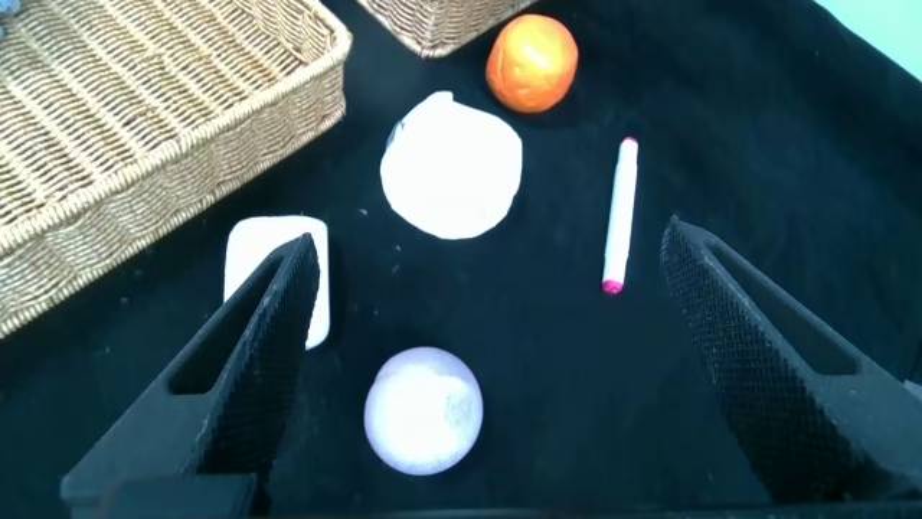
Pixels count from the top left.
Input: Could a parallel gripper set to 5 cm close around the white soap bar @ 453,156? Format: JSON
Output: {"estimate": false}
